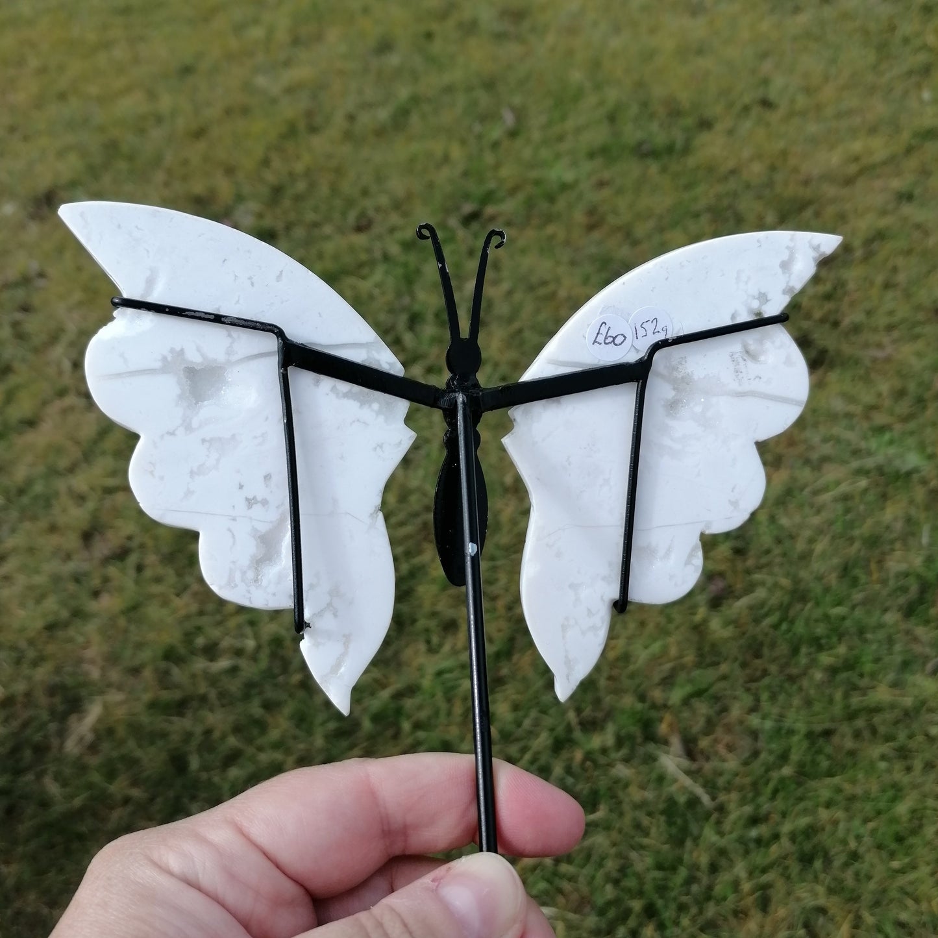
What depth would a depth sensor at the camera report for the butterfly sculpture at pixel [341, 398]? 25.5 centimetres.
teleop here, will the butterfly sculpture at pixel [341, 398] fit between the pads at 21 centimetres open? Yes.
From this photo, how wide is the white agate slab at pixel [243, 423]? 5.8 centimetres wide.
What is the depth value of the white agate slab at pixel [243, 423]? Looks like 25.1 centimetres.
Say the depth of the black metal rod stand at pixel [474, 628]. I'd estimate 24.5 centimetres.
